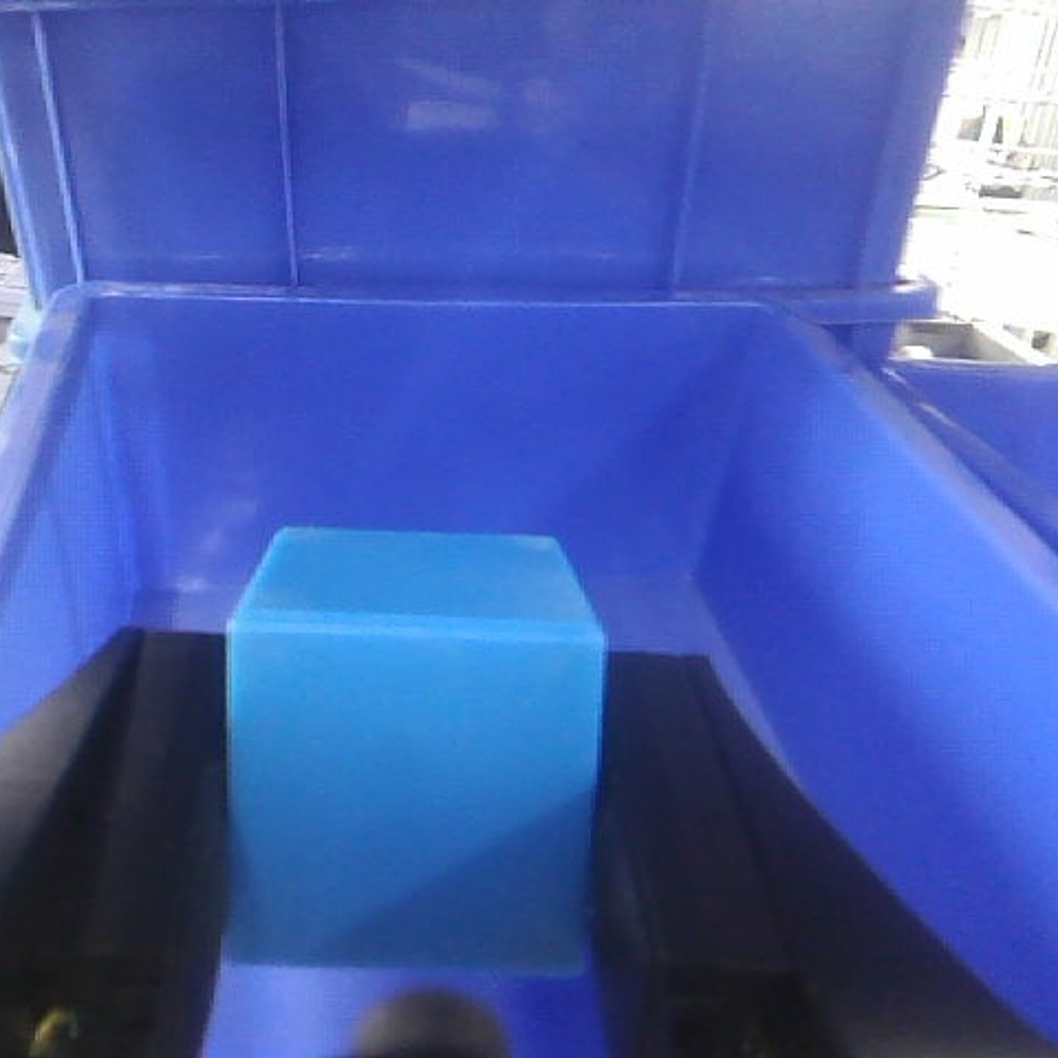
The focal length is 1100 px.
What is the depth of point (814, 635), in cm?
46.8
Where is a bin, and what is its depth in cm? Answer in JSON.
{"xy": [854, 571], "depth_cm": 43.8}
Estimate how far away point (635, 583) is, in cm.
60.7
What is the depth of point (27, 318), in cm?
58.1
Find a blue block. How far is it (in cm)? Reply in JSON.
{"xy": [413, 728], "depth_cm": 10.3}
